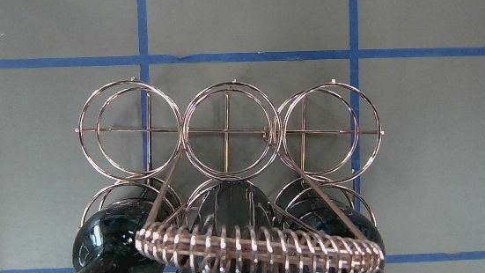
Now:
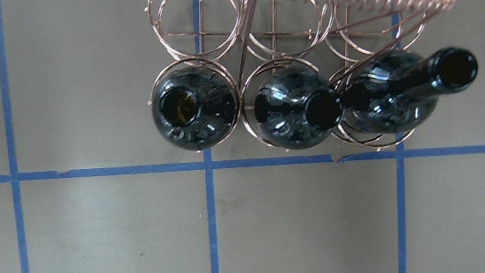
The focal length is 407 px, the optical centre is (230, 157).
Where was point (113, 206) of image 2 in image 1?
out of view
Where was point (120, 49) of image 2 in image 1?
[60, 143]
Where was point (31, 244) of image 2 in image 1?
out of view
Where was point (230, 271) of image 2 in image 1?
out of view
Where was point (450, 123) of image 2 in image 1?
[408, 229]
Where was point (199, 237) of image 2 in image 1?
out of view
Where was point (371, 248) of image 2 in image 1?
out of view
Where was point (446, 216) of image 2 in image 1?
out of view
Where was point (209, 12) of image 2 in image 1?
[157, 108]
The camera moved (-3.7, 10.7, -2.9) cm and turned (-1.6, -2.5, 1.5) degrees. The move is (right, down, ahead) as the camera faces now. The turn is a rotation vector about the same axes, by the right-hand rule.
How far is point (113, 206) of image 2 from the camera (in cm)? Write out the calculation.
Match in image 1: out of view, so can't triangulate
Depth ≈ 51.3 cm
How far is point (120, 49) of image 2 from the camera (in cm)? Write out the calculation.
Match in image 1: (60, 143)
Lens distortion: small
Corrected for the turn = (60, 143) rotated by (1.6, 2.5, -1.5) degrees = (80, 136)
Shift in y = 136 − 49 = 87 px
Pixels from centre = 136 − 157 = -21 px
Depth = (focal length × move down − pixels from centre × move ahead) ÷ shift = (407 × 10.7 − (-21) × (-2.9)) ÷ 87 = (4354.9 − 60.9) ÷ 87 = 4294 ÷ 87 = 49.4 cm
